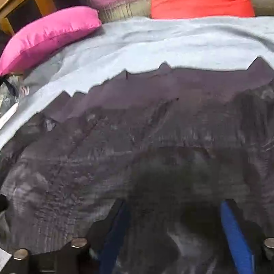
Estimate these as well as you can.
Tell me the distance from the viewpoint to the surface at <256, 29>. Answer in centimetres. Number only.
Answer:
44.1
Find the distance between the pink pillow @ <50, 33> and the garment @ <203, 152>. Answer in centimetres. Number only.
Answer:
62.6
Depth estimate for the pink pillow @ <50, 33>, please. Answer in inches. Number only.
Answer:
22.2
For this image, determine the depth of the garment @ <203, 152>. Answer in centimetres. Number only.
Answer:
15.9
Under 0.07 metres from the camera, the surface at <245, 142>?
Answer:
no
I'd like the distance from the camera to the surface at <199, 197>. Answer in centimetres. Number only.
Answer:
13.7
